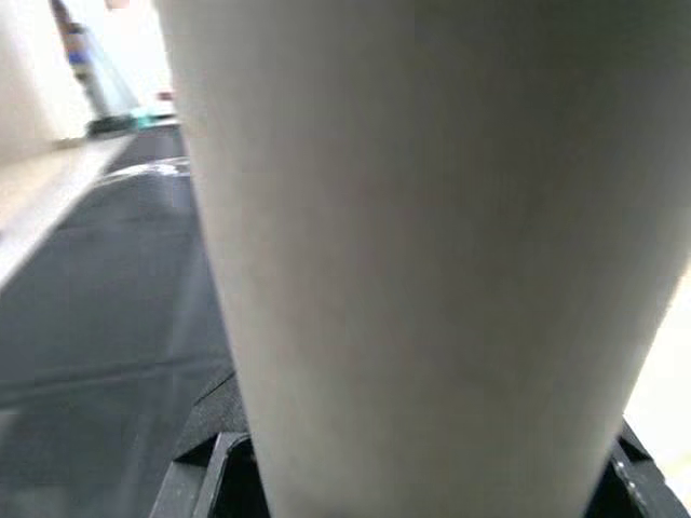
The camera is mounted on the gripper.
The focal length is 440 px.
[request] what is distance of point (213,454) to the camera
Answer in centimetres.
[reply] 6.2
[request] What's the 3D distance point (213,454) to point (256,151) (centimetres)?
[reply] 4.5
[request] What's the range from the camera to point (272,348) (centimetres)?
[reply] 5.3
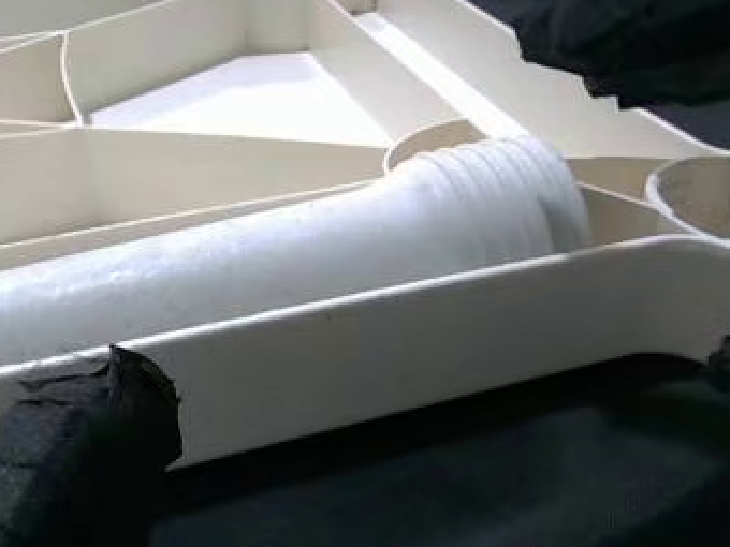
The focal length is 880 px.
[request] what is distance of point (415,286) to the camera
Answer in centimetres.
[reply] 16.8
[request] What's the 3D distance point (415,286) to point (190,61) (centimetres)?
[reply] 25.3
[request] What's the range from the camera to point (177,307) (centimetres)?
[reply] 17.6
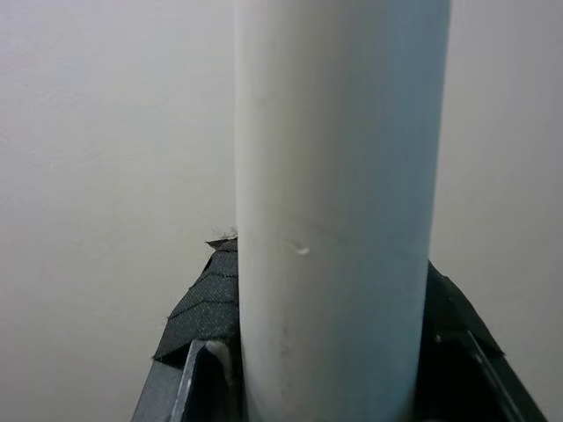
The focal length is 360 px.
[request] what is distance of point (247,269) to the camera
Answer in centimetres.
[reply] 6.1
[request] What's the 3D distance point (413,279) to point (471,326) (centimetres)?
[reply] 1.5
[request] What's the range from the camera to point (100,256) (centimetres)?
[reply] 46.1
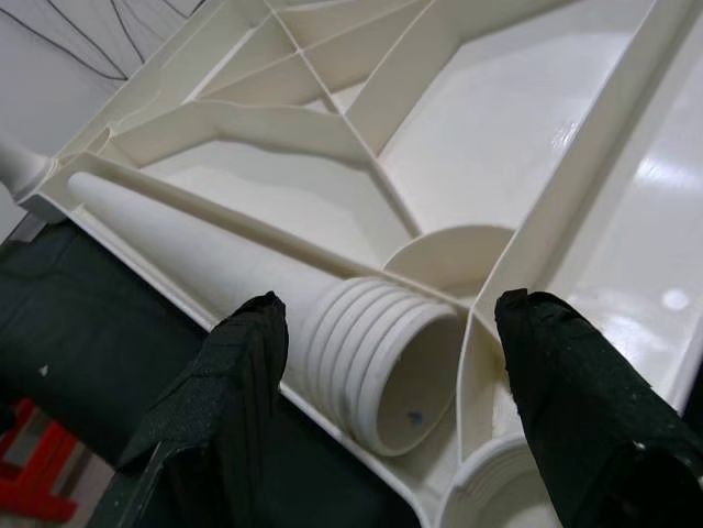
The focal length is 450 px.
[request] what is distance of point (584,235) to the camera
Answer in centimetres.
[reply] 14.3
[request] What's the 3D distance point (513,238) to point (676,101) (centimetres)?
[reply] 9.2
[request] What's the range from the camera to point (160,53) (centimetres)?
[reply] 41.8
